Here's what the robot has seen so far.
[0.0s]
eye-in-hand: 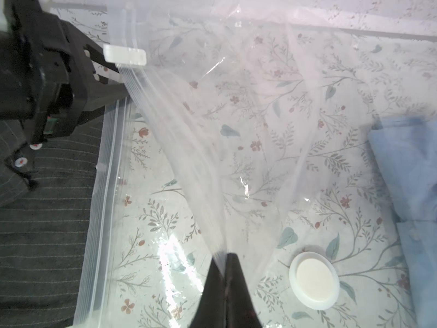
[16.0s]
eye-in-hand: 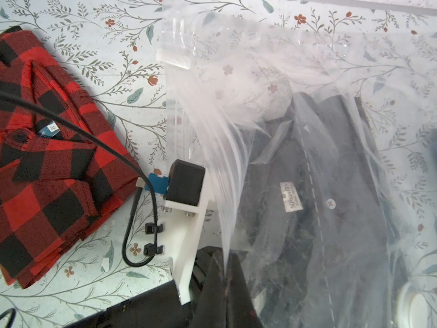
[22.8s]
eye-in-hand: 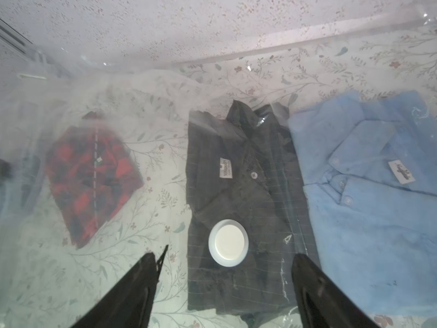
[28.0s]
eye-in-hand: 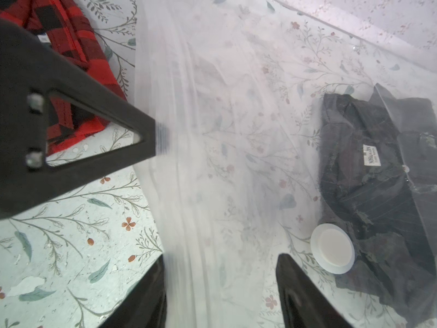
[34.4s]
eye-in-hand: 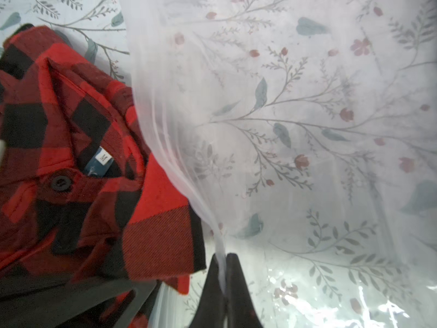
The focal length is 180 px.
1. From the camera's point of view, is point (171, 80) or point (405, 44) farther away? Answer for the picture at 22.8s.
point (171, 80)
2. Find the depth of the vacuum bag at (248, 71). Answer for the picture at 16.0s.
approximately 27.4 cm
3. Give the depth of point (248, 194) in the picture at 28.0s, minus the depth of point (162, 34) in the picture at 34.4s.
5.8 cm
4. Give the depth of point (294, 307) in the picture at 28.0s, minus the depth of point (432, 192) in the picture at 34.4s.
-5.0 cm
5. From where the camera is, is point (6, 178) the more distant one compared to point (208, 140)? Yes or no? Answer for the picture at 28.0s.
no
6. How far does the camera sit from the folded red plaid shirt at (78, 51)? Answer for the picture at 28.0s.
approximately 24.8 cm
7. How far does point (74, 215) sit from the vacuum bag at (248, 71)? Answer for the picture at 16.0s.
approximately 29.4 cm
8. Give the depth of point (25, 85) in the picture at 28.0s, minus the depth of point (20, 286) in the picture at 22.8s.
-37.5 cm
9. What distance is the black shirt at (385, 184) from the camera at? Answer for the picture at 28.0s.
approximately 26.0 cm
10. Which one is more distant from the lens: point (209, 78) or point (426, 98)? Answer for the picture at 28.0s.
point (426, 98)
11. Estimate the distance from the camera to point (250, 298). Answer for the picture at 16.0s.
approximately 6.7 cm
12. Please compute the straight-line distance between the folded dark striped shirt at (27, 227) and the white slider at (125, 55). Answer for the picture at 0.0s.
approximately 20.6 cm
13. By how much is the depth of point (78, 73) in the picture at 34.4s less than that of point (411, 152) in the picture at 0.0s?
9.4 cm
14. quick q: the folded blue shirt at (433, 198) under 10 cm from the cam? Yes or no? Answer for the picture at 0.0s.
no
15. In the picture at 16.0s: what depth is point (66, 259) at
approximately 25.0 cm
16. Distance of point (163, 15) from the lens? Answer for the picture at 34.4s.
approximately 19.7 cm
